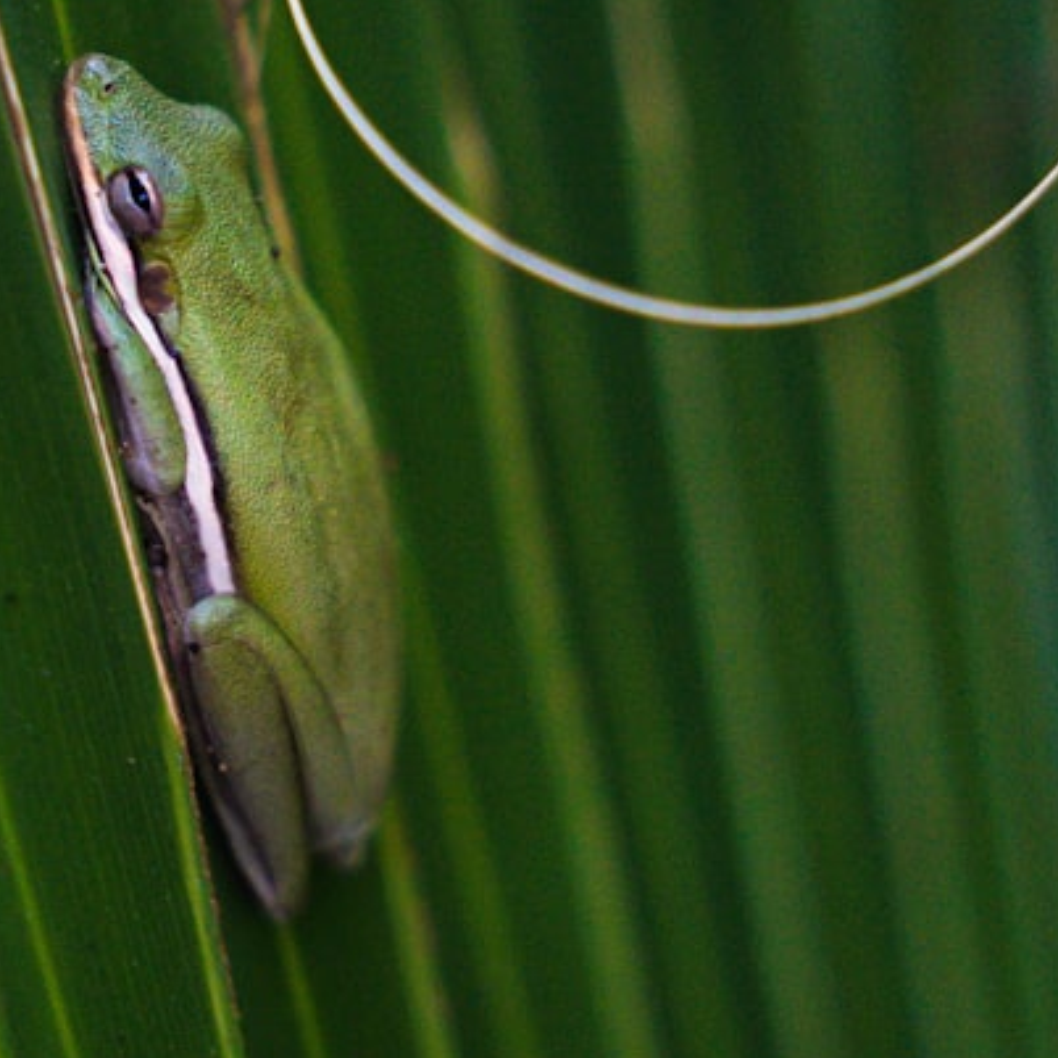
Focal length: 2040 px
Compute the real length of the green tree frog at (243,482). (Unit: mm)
Around 40 mm, longest side.
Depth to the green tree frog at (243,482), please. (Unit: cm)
It's about 10.0 cm away.
